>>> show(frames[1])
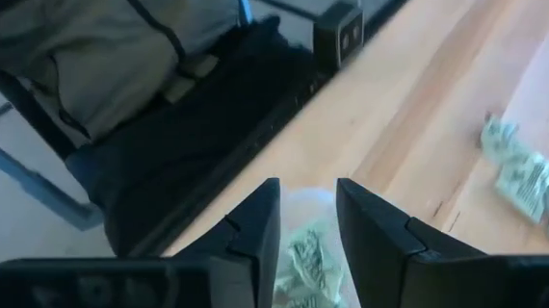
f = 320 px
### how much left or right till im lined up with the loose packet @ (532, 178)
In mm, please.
161mm right.

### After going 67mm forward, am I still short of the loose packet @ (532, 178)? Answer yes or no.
Yes.

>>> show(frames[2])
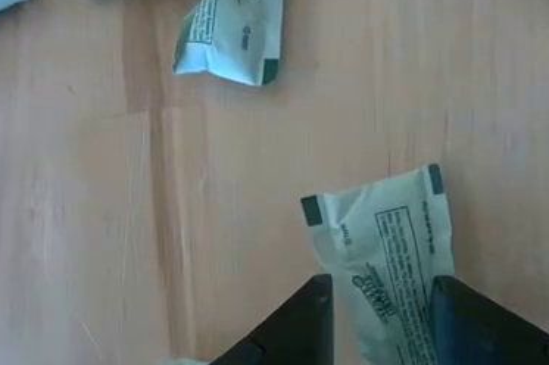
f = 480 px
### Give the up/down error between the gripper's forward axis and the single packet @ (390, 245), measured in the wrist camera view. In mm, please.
10mm up.

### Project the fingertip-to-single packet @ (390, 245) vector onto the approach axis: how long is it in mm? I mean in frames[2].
7mm.

